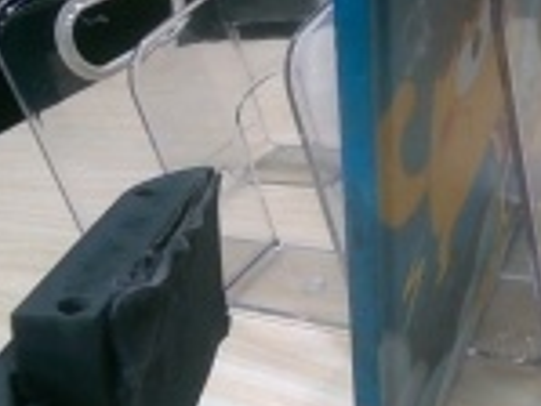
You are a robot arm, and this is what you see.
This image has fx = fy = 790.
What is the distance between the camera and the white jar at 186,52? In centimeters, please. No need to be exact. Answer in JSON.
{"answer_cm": null}
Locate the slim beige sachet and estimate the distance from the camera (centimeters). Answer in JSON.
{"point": null, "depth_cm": null}
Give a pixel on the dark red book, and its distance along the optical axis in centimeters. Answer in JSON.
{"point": null, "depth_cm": null}
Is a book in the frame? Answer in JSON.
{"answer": true}
